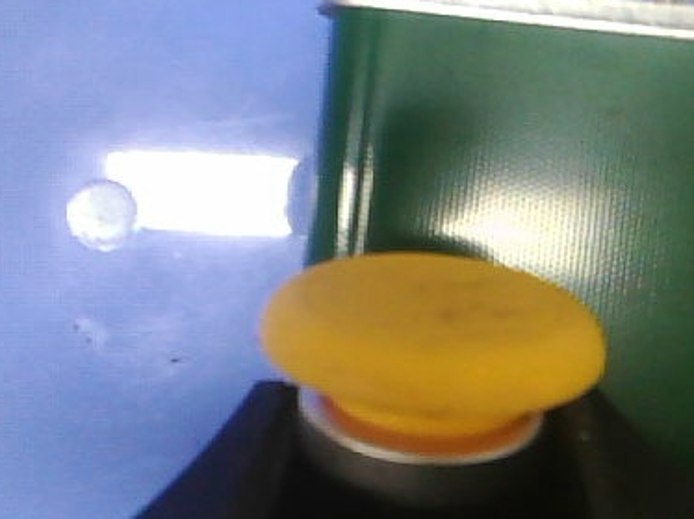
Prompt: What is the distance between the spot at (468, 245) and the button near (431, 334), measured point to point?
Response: 1.9 inches

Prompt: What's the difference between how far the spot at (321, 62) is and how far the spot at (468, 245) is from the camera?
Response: 2.5 inches

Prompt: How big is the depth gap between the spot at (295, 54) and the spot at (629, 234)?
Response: 2.6 inches

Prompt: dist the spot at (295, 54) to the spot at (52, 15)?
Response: 2.3 inches

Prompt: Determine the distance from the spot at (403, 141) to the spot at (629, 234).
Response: 1.7 inches

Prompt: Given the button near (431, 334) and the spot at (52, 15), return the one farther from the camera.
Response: the spot at (52, 15)

